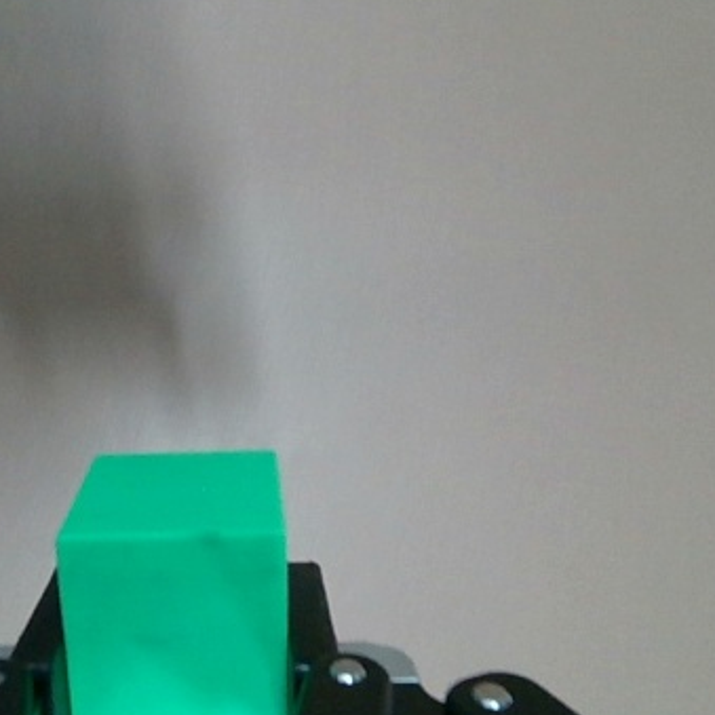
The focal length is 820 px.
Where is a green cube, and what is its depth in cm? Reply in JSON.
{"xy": [176, 591], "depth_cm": 12.1}
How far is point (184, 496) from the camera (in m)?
0.14
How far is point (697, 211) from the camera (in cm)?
28.2
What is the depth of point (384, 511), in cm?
27.2
